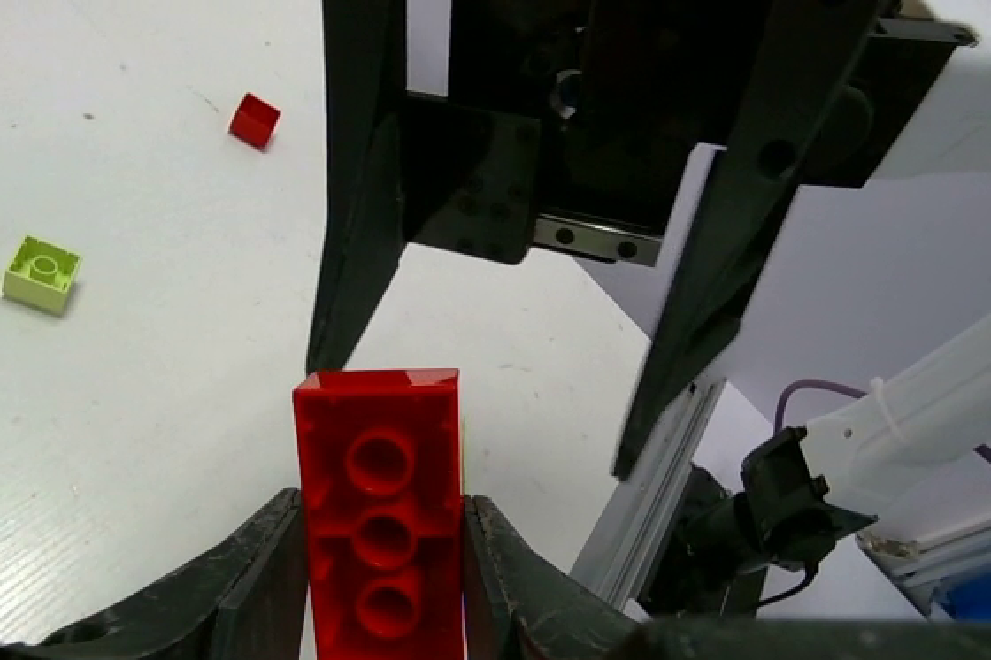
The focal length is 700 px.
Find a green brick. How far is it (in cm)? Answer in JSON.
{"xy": [41, 273], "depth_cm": 38.4}
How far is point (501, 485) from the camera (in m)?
0.528
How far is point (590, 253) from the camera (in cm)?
22.2
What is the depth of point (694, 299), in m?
0.160
